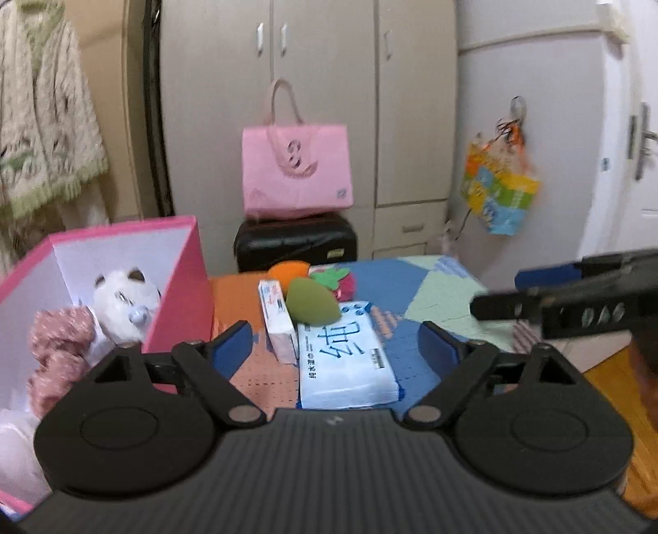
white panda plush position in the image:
123,302
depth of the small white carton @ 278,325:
10.0 inches
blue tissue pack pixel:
344,355
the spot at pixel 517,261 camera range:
34.1 inches
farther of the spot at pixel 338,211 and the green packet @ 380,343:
can't see any green packet
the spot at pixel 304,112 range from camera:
35.6 inches
